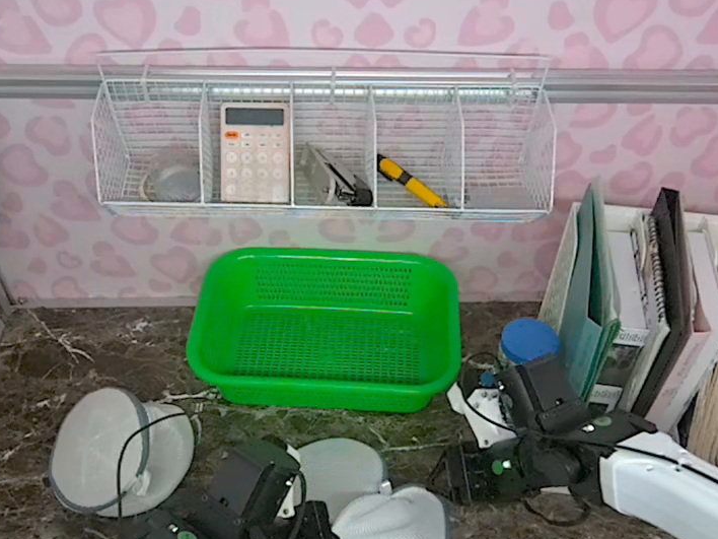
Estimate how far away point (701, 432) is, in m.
0.918
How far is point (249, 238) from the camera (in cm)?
118.4
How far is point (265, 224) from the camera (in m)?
1.164
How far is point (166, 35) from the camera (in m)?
0.945
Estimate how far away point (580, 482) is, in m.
0.661
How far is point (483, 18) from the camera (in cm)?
93.3
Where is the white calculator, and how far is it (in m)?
(254, 135), 0.960 m
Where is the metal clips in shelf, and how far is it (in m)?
(354, 190), 0.933 m
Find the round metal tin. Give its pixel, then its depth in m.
(172, 183), 0.947 m
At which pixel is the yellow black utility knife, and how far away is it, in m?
(383, 164), 1.006 m
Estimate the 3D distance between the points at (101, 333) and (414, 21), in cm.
65.4
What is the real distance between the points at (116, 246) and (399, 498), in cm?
61.0
